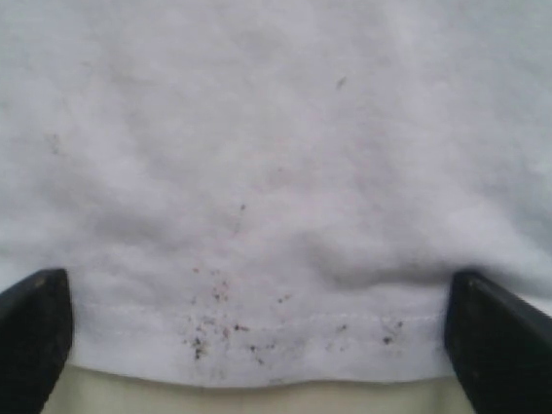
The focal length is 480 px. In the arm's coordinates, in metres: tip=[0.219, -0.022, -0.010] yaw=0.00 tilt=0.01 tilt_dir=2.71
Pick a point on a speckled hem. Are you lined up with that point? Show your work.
Speckled hem: at (260, 339)
Spot straight below the gripper: (264, 304)
Offset right in the image ≈ 0.000 m
Offset up in the image ≈ -0.009 m
Image right, in the arm's axes = (cos(yaw), sin(yaw)) = (cos(0.00), sin(0.00)) = (1.000, 0.000)
Image up, in the arm's axes = (-sin(yaw), cos(yaw)) = (0.000, 1.000)
Move = offset right · image right + offset up · image up = 0.000 · (1.000, 0.000) + (-0.009) · (0.000, 1.000) = (0.000, -0.009) m
New position = tip + move = (0.219, -0.022) + (0.000, -0.009) = (0.219, -0.031) m
Length of the move = √(0.000² + (-0.009)²) = 0.009 m
Lined up (within 0.02 m)? 0.009 < 0.02, so yes
